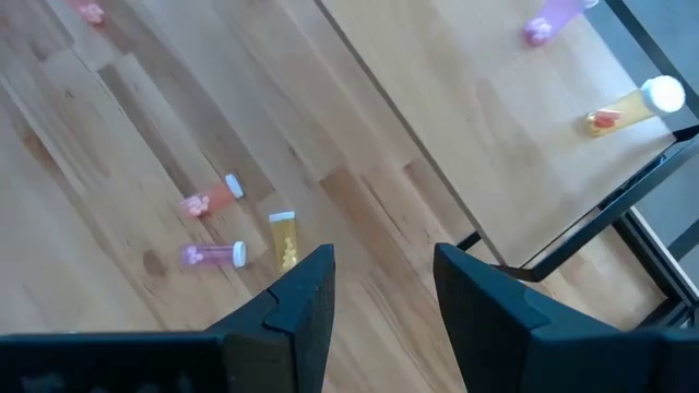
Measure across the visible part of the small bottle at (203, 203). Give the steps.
Actual size ≈ 6.8 cm
Edge pixels: (184, 214), (238, 183)
Size in the image = √((238 - 184)² + (214 - 183)²) = 62 px
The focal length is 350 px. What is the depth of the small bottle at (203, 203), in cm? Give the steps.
Distance from the camera = focal length × actual size / size in the image = 350 × 6.8 / 62 = 38.4 cm
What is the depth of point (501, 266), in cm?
27.9
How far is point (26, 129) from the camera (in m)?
0.377
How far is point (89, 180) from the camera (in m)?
0.379
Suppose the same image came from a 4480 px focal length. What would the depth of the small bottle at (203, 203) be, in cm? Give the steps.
Distance from the camera = focal length × actual size / size in the image = 4480 × 6.8 / 62 = 491.4 cm
